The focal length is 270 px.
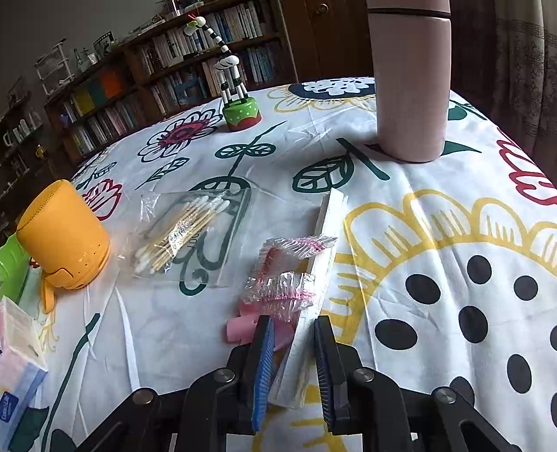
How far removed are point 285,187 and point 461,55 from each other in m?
1.324

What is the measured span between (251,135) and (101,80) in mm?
1622

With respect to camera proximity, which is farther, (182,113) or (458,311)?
(182,113)

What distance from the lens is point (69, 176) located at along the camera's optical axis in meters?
1.547

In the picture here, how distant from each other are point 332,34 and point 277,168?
143.0 cm

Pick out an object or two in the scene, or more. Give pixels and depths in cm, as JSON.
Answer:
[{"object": "tall pink flask", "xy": [411, 66], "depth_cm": 15.2}, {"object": "flat white packet", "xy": [330, 229], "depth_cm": 16.1}, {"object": "zebra-striped giraffe toy", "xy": [234, 88], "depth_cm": 31.1}]

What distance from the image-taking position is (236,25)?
3.532ft

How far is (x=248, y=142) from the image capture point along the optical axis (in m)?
0.290

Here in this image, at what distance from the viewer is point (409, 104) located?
0.573 ft

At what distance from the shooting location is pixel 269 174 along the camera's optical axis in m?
0.231

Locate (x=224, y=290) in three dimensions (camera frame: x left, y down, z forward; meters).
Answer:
(0.032, 0.038, 0.155)

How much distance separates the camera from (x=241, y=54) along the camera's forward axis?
1183 mm

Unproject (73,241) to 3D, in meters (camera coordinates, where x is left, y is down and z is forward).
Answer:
(0.165, 0.007, 0.173)

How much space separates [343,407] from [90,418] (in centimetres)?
16.1

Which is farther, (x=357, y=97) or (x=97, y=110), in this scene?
(x=97, y=110)

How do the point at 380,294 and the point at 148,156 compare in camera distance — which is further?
the point at 148,156

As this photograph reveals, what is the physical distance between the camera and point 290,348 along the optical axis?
0.111 m

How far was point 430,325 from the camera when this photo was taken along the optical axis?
10.9 centimetres
